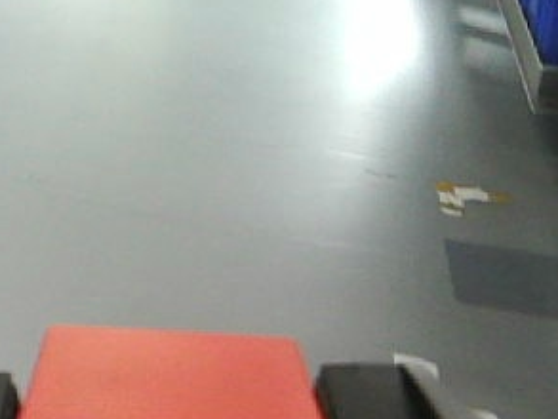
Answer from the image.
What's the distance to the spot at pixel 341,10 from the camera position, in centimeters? 260.0 cm
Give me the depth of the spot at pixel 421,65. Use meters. 2.409 m
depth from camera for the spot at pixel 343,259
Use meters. 1.753 m
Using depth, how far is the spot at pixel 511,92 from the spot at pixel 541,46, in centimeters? 34.6 cm
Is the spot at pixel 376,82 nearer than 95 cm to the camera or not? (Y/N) N
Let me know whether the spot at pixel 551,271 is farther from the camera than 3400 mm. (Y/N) N
